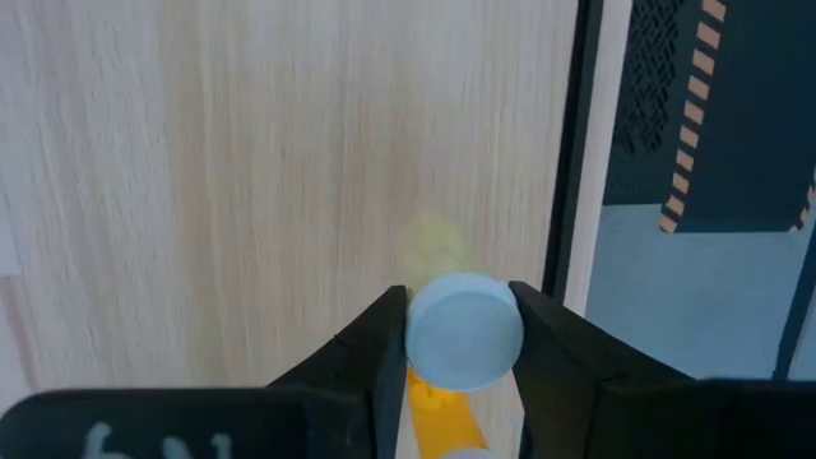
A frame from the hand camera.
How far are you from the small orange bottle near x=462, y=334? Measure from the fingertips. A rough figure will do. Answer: About 1 in straight-line.
